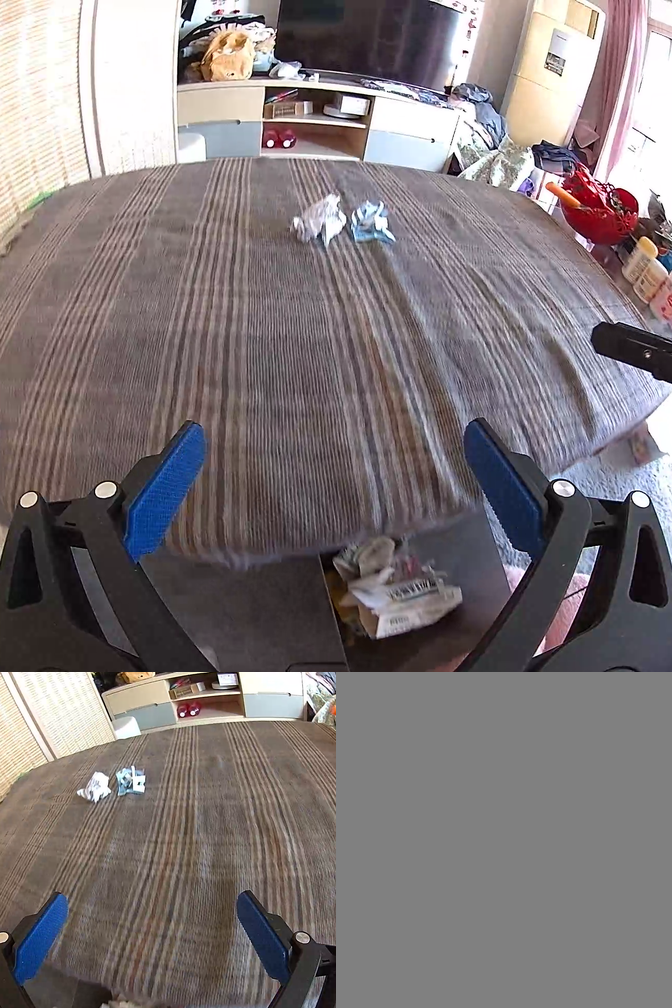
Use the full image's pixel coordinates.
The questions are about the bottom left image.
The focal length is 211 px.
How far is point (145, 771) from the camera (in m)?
0.36
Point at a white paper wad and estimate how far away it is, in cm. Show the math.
Pixel: (94, 789)
Edges: (87, 799), (108, 776)
Apparent size = sqrt((108 - 87)^2 + (799 - 776)^2) = 31 px
Real size ≈ 5.1 cm
Depth = focal length * real size / apparent size = 211 * 5.1 / 31 = 34.7 cm
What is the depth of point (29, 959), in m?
0.06
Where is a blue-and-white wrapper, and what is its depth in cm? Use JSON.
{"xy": [132, 781], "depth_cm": 32.5}
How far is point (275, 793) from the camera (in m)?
0.24
